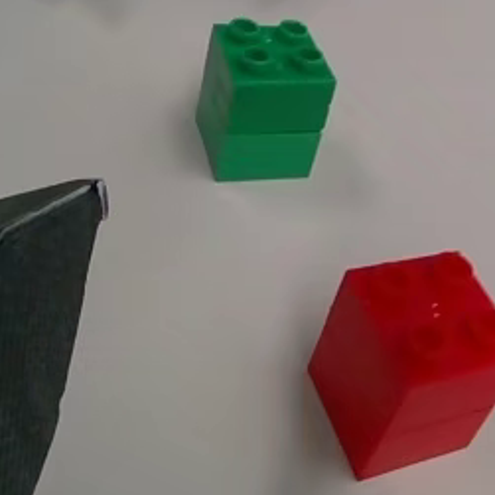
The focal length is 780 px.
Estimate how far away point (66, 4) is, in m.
0.281
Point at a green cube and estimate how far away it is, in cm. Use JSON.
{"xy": [267, 73], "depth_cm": 22.2}
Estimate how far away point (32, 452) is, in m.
0.076
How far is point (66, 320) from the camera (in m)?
0.089
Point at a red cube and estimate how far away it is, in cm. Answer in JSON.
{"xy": [415, 355], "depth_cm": 15.7}
